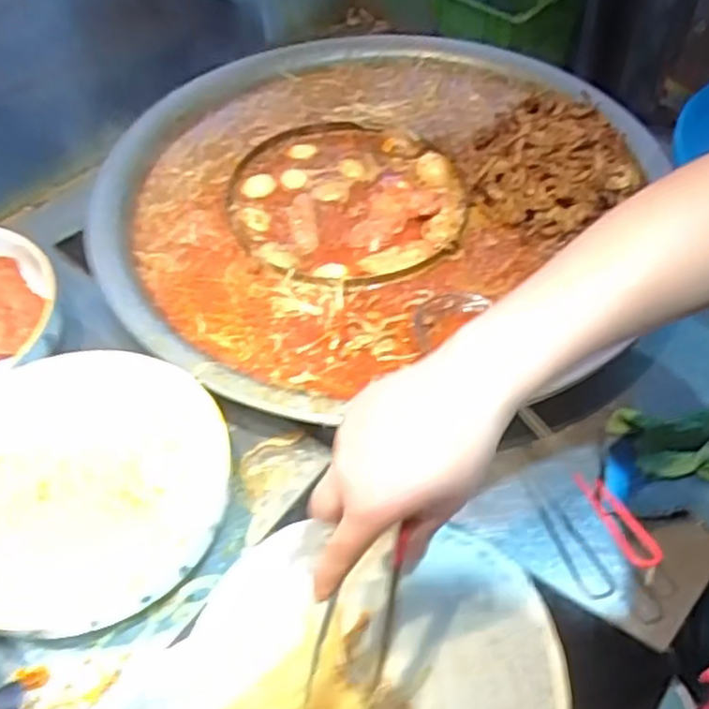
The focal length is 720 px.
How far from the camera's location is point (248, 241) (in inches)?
29.16

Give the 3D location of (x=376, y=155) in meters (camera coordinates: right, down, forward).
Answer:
(0.028, -0.210, 0.820)

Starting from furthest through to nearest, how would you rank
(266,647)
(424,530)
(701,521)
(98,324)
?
(98,324) > (701,521) > (266,647) > (424,530)

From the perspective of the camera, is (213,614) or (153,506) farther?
(153,506)

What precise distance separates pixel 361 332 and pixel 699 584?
1.150 ft

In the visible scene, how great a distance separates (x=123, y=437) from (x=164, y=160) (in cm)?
36.8

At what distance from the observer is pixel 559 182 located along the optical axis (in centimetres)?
72.9

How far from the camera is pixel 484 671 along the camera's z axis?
1.533 feet

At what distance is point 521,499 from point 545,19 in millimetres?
1781

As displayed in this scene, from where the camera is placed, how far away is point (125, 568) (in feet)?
1.702

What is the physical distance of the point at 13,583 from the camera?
19.77 inches

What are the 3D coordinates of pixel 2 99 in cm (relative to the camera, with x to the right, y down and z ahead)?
(-39.3, -27.9, 89.3)

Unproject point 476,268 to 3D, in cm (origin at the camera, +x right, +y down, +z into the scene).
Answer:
(12.1, -8.0, 71.2)

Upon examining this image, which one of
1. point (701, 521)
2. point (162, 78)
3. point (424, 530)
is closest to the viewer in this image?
point (424, 530)

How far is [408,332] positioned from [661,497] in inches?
10.20

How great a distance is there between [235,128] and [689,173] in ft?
1.917

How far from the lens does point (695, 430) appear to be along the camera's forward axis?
56.9cm

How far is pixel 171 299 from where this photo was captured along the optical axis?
70.2 cm

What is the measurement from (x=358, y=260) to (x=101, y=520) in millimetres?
335

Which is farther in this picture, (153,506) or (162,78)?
(162,78)

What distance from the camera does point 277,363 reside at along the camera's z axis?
2.102 ft

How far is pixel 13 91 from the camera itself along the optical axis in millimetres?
897

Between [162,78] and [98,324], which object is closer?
[98,324]
